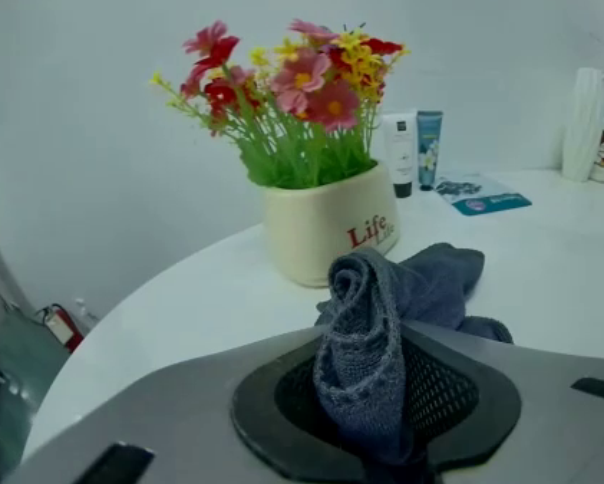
What depth would a depth sensor at the camera report for the spot at (x=415, y=298)?
10.5 centimetres
Report the depth value at the spot at (x=294, y=48).
7.9 centimetres
Quick one: depth of the spot at (x=289, y=262)?
17.4 centimetres
closest to cam between the spot at (x=446, y=125) and the spot at (x=237, y=141)?
the spot at (x=237, y=141)
Give the 3D distance separating the spot at (x=237, y=141) and the spot at (x=294, y=48).
8.0 centimetres
Compute the depth of the spot at (x=360, y=300) in camera coordinates.
9.2 centimetres
